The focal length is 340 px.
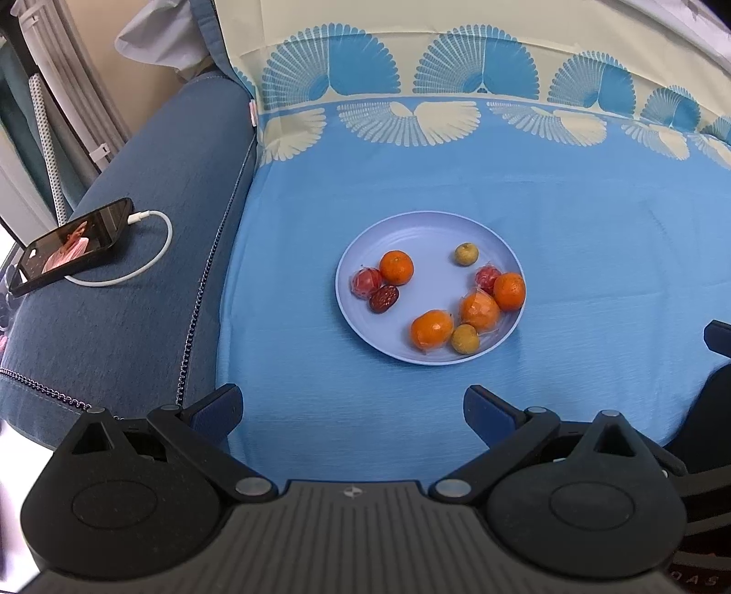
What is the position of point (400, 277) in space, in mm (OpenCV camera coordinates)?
(47, -29, 355)

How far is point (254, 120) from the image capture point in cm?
55.7

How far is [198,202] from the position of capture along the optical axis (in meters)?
0.368

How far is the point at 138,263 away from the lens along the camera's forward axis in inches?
10.06

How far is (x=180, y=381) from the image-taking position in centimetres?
27.6

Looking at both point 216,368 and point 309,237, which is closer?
point 216,368

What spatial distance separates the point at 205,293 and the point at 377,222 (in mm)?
232

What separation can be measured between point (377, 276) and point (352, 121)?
396mm

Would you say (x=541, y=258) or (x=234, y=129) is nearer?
(x=541, y=258)

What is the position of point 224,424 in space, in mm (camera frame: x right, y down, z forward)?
(-49, 45, 116)

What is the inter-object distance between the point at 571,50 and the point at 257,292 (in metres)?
0.776

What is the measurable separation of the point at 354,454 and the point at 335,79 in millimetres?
622

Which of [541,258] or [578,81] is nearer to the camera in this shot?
[541,258]

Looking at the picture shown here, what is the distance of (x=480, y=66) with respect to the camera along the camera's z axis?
20.42 inches

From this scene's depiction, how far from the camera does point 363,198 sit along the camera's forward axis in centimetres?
46.5

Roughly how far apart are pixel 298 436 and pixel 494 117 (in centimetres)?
63.5

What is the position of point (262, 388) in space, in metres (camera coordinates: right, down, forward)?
(-0.092, 0.082, 0.318)

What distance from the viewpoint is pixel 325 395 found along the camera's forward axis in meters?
0.311

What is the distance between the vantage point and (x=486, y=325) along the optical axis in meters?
0.307

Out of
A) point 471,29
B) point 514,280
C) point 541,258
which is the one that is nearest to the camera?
point 514,280

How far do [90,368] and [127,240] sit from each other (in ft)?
0.401

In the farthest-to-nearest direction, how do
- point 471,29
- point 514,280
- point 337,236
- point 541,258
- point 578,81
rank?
1. point 578,81
2. point 471,29
3. point 337,236
4. point 541,258
5. point 514,280

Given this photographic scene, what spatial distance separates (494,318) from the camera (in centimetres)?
30.6
